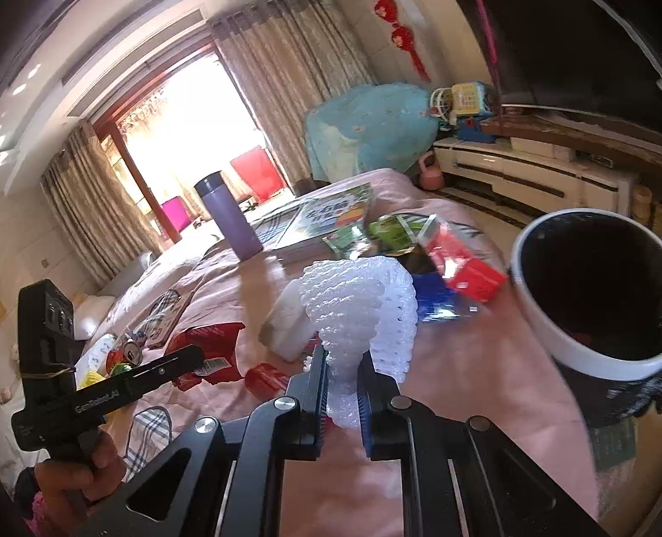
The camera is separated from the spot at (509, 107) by 82.8 centimetres.
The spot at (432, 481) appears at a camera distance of 4.0 centimetres.
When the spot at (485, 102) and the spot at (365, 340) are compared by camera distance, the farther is the spot at (485, 102).
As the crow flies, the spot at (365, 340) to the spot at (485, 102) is 135.9 centimetres.
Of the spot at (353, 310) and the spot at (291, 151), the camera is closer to the spot at (353, 310).
